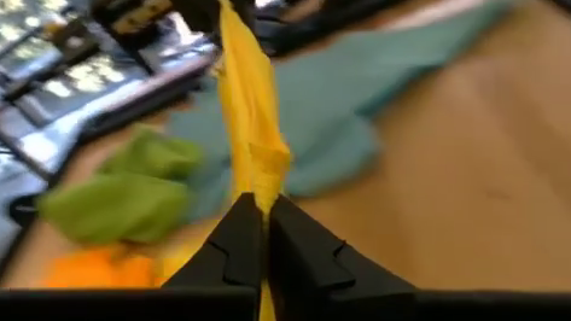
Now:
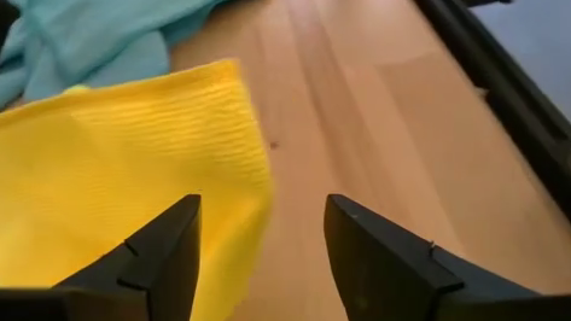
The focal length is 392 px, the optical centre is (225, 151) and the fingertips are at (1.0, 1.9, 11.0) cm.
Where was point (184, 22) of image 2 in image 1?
[379, 103]
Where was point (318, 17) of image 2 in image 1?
[504, 77]
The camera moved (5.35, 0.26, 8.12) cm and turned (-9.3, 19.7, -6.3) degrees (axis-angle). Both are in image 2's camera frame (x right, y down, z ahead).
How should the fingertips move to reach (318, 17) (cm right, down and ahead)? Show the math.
Match in image 1: (504, 77)
Lens distortion: small, but the parallax is too slight for a reliable depth
Depth by eye: about 31.1 cm
Right of the camera = (x - centre x) * depth / focal length = (318 - 225) * 31.1 / 392 = 7.4 cm
Down from the camera = (y - centre y) * depth / focal length = (17 - 151) * 31.1 / 392 = -10.6 cm
From the fingertips = (right, down, depth) - fingertips = (7.4, -10.6, 31.1) - (1.0, 1.9, 11.0) = (6.4, -12.5, 20.1) cm
If I closed now, would that point be between the fingertips? no
